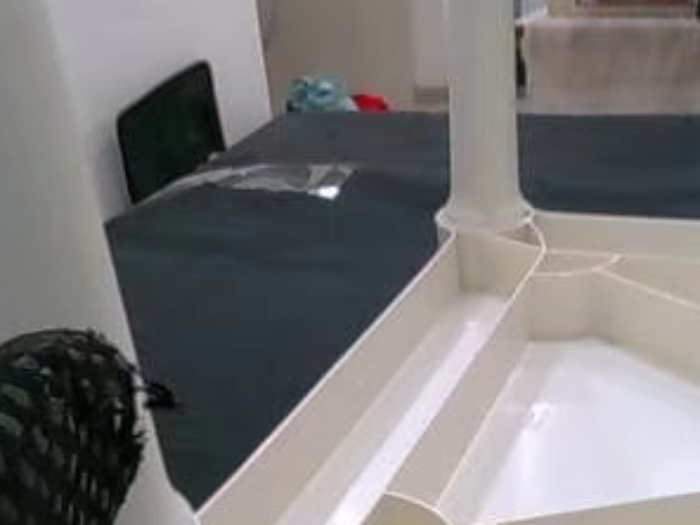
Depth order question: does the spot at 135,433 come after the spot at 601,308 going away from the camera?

no

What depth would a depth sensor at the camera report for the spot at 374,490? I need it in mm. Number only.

322

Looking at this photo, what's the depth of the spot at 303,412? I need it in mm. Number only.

324

